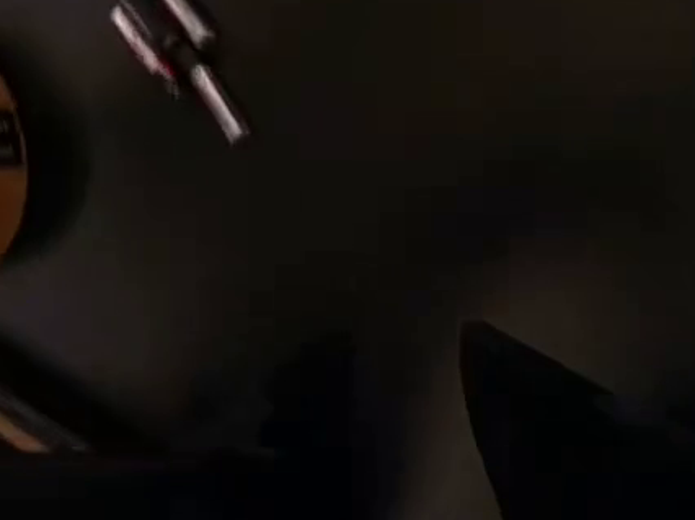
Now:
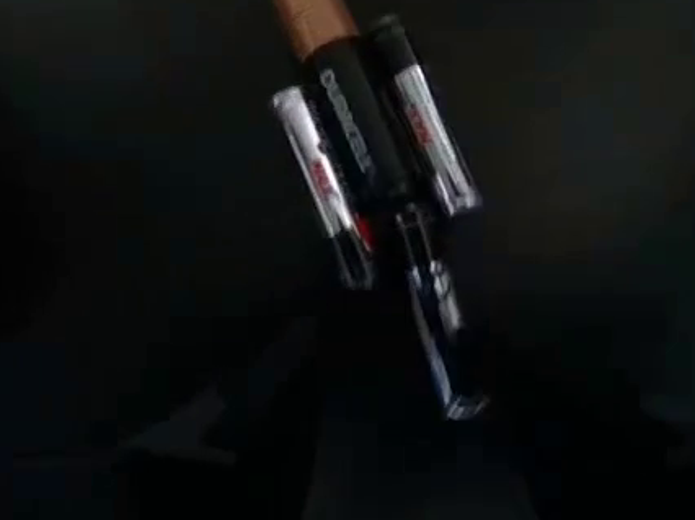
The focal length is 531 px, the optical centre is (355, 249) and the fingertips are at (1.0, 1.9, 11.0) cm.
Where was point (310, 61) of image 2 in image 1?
out of view
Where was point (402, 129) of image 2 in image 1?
[163, 10]
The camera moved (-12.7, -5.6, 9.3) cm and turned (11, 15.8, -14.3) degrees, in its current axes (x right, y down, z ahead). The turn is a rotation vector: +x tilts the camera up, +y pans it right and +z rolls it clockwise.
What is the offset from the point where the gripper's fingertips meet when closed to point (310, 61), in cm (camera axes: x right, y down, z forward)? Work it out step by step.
Match in image 1: out of view, so can't triangulate
Estimated depth ≈ 11.2 cm
Right of the camera = (x − centre x) × depth / focal length = (310 − 355) × 11.2 / 531 = -0.9 cm
Down from the camera = (y − centre y) × depth / focal length = (61 − 249) × 11.2 / 531 = -4.0 cm
Offset = (right, down, depth) − fingertips = (-0.9, -4.0, 11.2) − (1.0, 1.9, 11.0) = (-1.9, -5.9, 0.2) cm
Between the fingers? no
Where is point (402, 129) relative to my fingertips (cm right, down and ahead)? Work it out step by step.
Match in image 1: (163, 10)
Lens distortion: small
With the camera's turn undone = (163, 10) rotated by (-11, -15.8, 14.3) degrees = (60, 42)
Parallax in x = 60 − 402 = -342 px
Pixels from centre = 60 − 355 = -295 px
Depth = (focal length × move right − pixels from centre × move ahead) / parallax = (531 × (-12.7) − (-295) × 9.3) / (-342) = (-6743.7 − (-2743.5)) / (-342) = -4000.2 / (-342) = 11.7 cm
Right of the camera = (x − centre x) × depth / focal length = (402 − 355) × 11.7 / 531 = 1.0 cm
Down from the camera = (y − centre y) × depth / focal length = (129 − 249) × 11.7 / 531 = -2.6 cm
Offset = (right, down, depth) − fingertips = (1.0, -2.6, 11.7) − (1.0, 1.9, 11.0) = (0.0, -4.5, 0.7) cm
Between the fingers? no
